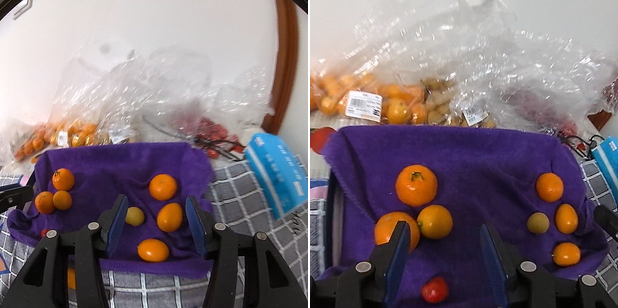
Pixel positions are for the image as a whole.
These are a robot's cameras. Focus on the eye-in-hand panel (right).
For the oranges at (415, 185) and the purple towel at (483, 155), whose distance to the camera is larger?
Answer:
the purple towel
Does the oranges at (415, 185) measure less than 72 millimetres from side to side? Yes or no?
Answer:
yes
